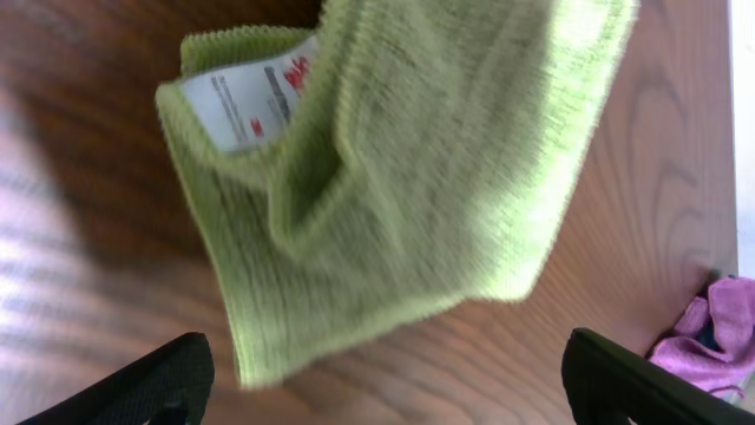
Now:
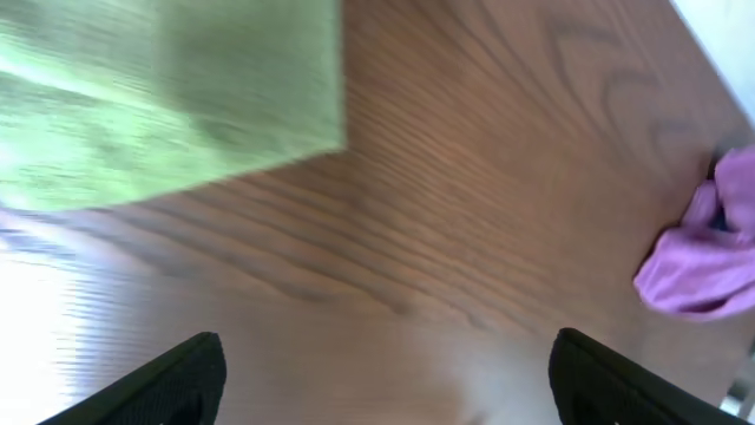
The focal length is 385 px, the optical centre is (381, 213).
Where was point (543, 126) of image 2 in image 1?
[626, 254]
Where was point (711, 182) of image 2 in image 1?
[704, 300]
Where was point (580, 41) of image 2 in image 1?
[674, 183]
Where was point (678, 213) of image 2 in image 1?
[674, 320]
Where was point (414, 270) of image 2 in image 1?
[501, 384]
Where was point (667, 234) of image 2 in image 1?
[664, 342]
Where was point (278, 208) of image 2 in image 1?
[429, 336]
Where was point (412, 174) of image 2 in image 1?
[533, 299]
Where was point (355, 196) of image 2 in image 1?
[488, 321]
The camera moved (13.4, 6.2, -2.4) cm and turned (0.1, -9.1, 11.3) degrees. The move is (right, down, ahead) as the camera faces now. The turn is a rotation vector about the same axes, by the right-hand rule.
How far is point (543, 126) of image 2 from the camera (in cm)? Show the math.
In image 1: (626, 254)
Lens distortion: small
Corrected for the turn = (626, 254) rotated by (-0.1, 9.1, -11.3) degrees = (726, 198)
Disparity in x = 726 - 543 = 183 px
Pixels from centre = 726 - 381 = 345 px
Depth = (focal length * move right - pixels from centre * move ahead) / disparity = (385 * 13.4 - 345 * (-2.4)) / 183 = (5159 - (-828)) / 183 = 5987 / 183 = 32.7 cm
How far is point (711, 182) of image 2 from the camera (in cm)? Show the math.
In image 1: (704, 300)
Lens distortion: small
Corrected for the turn = (704, 300) rotated by (-0.1, 9.1, -11.3) degrees = (839, 233)
Disparity in x = 839 - 711 = 128 px
Pixels from centre = 839 - 381 = 458 px
Depth = (focal length * move right - pixels from centre * move ahead) / disparity = (385 * 13.4 - 458 * (-2.4)) / 128 = (5159 - (-1099.2)) / 128 = 6258.2 / 128 = 48.9 cm
